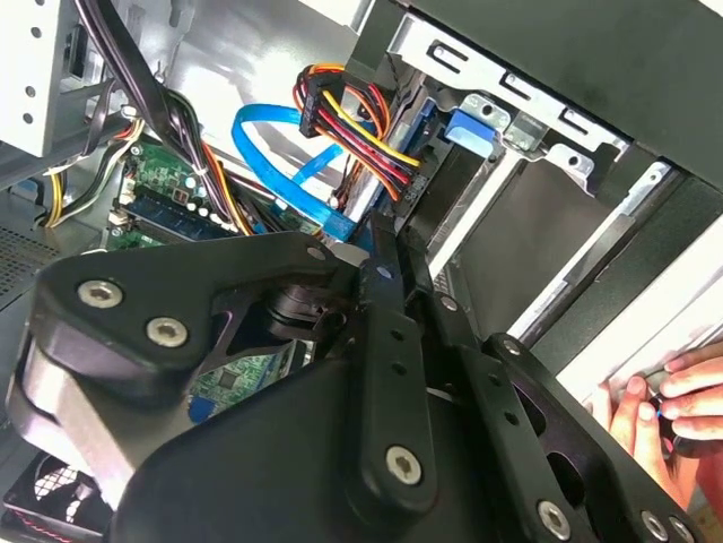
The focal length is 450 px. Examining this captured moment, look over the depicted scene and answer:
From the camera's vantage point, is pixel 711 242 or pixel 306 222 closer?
pixel 306 222

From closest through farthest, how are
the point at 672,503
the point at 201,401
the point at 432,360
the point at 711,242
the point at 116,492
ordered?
the point at 116,492 < the point at 672,503 < the point at 432,360 < the point at 711,242 < the point at 201,401

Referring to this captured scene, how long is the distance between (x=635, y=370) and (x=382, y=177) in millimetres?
364

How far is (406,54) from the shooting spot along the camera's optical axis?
13.4cm

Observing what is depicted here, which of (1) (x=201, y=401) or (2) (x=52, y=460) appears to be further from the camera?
(1) (x=201, y=401)

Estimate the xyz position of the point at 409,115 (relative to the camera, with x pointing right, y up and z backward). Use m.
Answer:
(0.019, 0.059, -0.173)

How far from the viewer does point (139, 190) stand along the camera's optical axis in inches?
12.86

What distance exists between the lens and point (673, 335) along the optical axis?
0.38 metres

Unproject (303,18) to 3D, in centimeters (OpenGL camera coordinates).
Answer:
(-3.6, 15.8, -28.2)

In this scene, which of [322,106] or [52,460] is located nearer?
[322,106]

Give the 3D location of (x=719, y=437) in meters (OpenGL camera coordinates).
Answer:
(0.284, -0.133, -0.349)

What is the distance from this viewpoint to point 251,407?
2.84 inches

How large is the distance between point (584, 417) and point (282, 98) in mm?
275

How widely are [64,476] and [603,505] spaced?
1.277 feet

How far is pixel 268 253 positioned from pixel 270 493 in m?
0.06

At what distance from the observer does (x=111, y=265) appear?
7.9 centimetres

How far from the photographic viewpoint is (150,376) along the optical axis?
0.07m

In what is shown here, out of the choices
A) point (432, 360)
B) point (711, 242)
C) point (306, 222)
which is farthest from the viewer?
point (711, 242)

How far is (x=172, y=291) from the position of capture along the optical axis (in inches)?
3.19

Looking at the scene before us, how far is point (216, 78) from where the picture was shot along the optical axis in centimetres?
30.4

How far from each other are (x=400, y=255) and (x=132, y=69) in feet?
0.45

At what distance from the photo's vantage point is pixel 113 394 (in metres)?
0.07

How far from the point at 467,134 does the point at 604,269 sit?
70 mm
